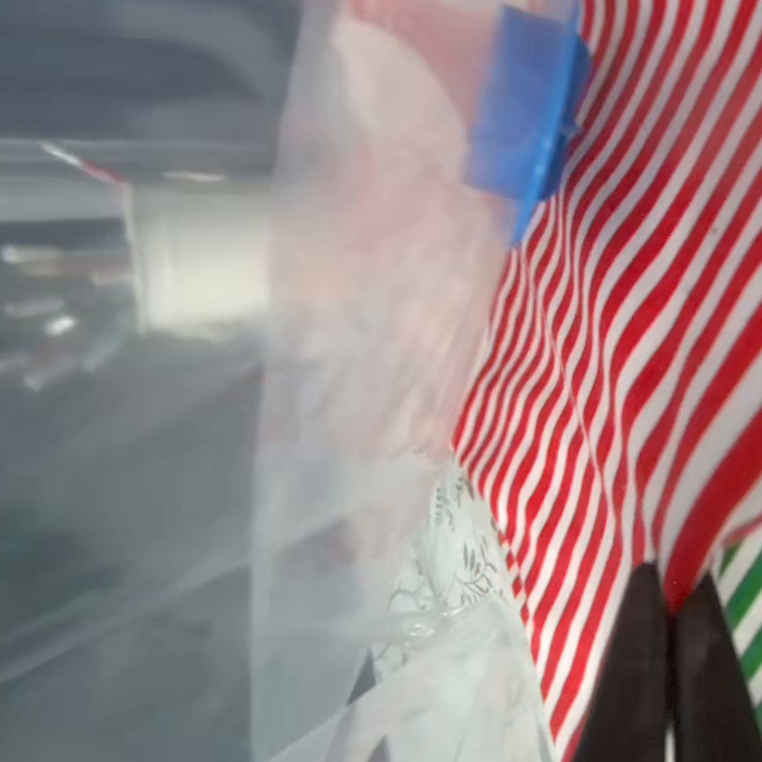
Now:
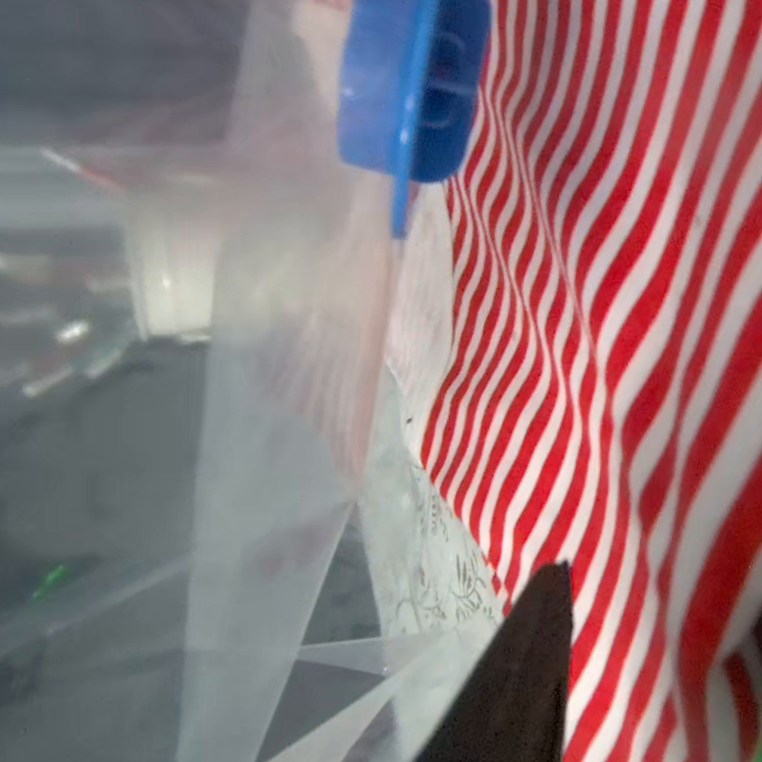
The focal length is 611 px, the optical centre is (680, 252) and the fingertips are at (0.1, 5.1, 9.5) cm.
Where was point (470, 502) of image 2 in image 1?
[491, 482]
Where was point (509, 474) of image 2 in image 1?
[526, 454]
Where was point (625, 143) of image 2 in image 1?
[654, 168]
